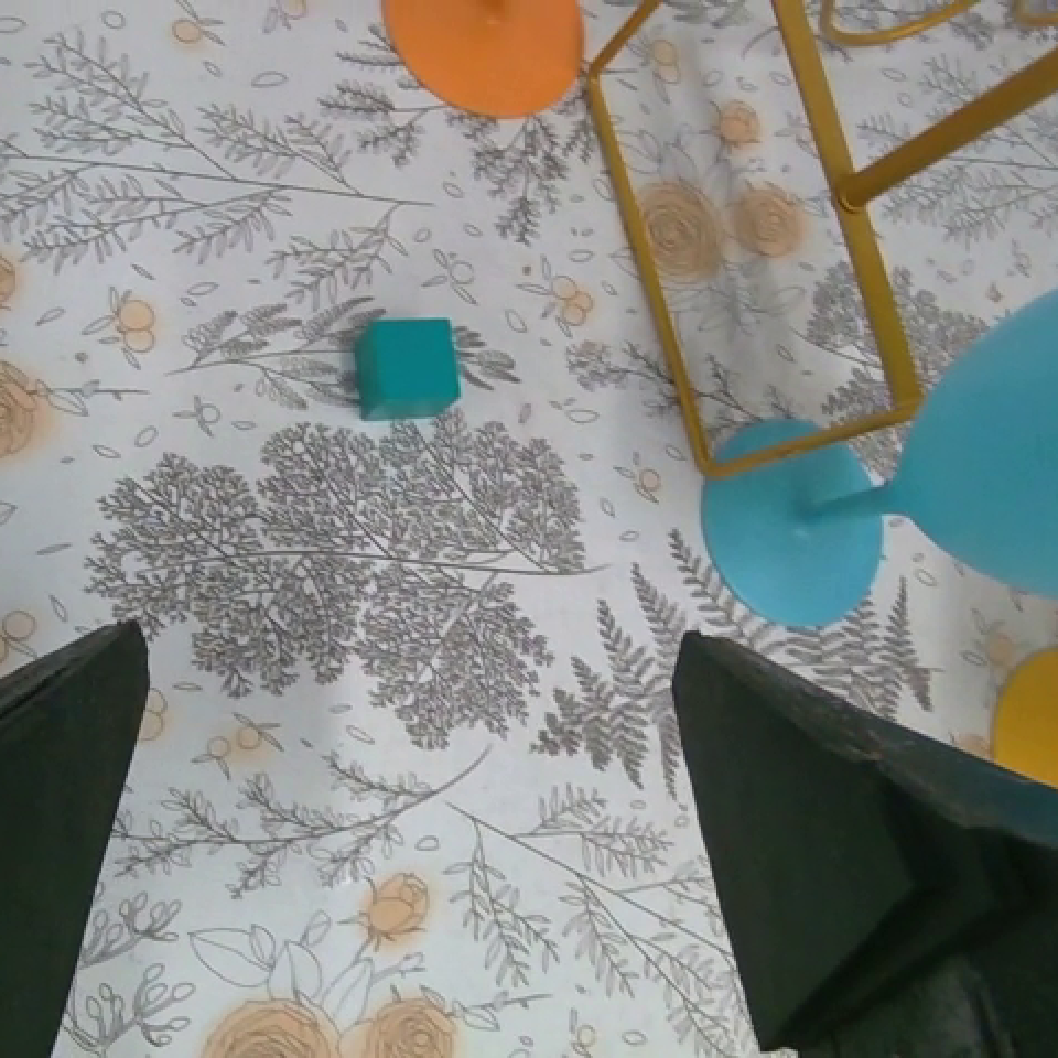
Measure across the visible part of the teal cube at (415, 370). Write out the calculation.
Actual size ≈ 3.3 cm
Edge pixels: (353, 370), (461, 370)
Apparent size = 461 − 353 = 108 px
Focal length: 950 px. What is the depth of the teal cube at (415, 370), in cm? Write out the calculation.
Distance from the camera = focal length × actual size ÷ apparent size = 950 × 3.3 ÷ 108 = 29.0 cm
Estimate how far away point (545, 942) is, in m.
0.292
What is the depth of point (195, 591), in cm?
27.9
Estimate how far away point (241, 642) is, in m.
0.280
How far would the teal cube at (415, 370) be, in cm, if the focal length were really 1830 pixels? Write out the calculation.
Distance from the camera = focal length × actual size ÷ apparent size = 1830 × 3.3 ÷ 108 = 55.9 cm
